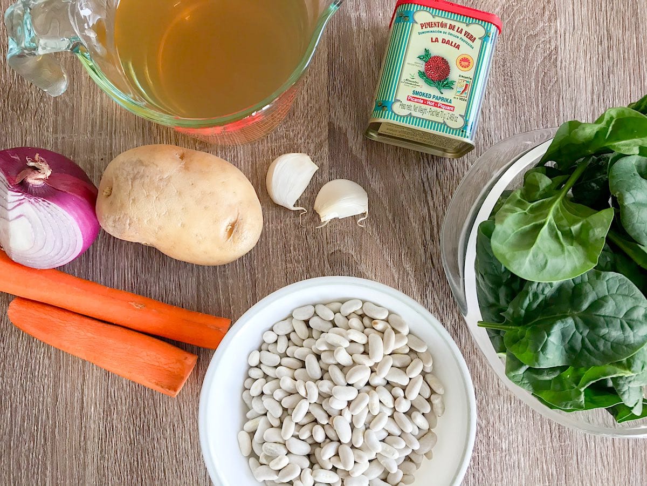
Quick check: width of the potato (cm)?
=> 6.3 cm
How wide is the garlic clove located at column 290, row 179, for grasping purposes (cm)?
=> 2.7 cm
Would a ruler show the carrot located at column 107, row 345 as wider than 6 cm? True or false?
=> false
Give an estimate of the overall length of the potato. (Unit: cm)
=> 9.8 cm
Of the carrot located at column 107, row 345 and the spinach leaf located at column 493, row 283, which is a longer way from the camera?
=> the carrot
